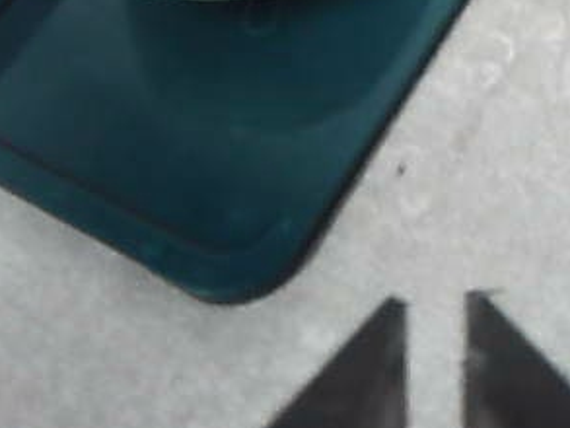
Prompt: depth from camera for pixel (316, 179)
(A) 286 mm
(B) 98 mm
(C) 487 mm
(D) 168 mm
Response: A

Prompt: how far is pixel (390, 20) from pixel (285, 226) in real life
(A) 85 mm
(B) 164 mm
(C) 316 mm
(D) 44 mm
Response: A

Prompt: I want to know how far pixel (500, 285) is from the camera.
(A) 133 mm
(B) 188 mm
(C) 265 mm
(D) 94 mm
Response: C

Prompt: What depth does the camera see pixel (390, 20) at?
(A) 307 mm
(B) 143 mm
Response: A

